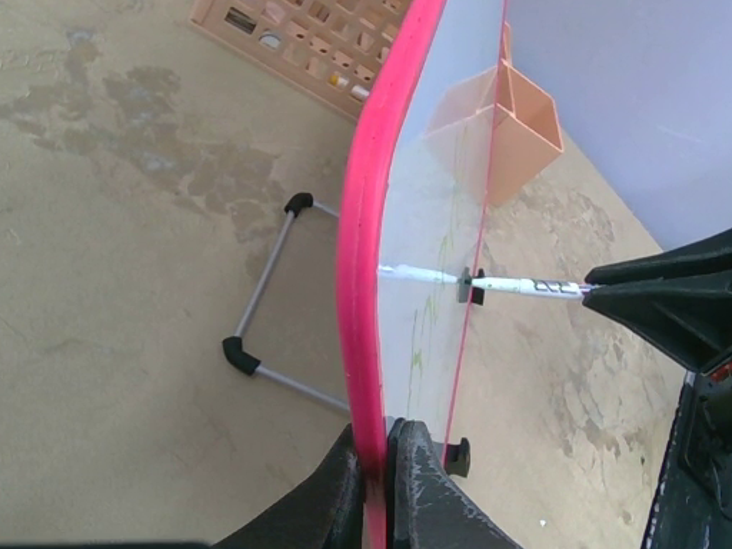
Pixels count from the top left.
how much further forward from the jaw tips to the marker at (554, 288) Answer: about 19.1 cm
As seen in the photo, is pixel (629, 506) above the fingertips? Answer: no
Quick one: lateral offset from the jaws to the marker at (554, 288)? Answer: right 8.8 cm
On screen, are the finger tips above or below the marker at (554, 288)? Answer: below
